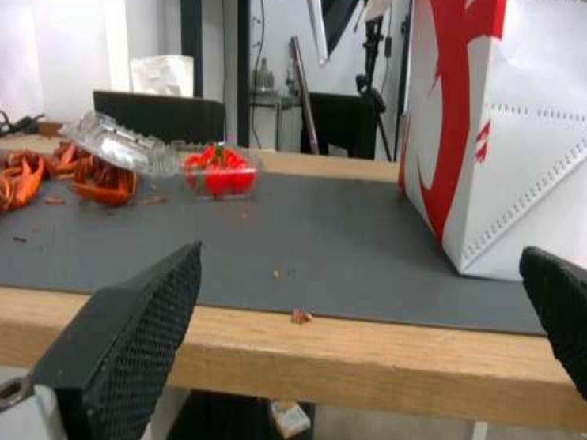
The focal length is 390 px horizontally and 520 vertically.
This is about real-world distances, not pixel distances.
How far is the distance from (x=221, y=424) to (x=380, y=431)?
543mm

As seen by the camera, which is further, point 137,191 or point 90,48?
point 90,48

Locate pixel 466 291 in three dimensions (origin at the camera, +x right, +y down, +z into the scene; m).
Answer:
(0.119, 0.037, 0.252)

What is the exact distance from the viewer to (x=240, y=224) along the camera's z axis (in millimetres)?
371

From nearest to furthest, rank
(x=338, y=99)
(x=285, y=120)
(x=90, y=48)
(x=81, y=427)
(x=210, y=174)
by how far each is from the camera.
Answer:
(x=81, y=427) < (x=210, y=174) < (x=90, y=48) < (x=285, y=120) < (x=338, y=99)

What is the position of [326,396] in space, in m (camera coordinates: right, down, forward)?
(0.017, 0.068, 0.193)

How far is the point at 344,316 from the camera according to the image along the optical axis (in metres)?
0.22

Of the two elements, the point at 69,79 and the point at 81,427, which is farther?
the point at 69,79

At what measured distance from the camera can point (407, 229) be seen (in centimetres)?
37.5

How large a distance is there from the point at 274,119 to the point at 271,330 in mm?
1774

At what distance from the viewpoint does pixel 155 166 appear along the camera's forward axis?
1.469 feet

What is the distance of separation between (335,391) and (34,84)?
969mm

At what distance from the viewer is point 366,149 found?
7.873 ft

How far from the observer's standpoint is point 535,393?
6.76 inches

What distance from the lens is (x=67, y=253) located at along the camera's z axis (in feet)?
0.97

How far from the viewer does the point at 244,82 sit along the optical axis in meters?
1.50

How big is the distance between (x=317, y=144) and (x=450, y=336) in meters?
2.54

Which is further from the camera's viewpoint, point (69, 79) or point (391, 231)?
point (69, 79)

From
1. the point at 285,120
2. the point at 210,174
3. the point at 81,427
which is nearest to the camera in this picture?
the point at 81,427

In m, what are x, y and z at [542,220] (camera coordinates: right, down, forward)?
(0.180, 0.000, 0.261)

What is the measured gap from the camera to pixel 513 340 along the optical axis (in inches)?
7.98

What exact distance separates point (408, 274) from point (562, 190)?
0.12 m

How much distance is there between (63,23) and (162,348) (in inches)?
36.78
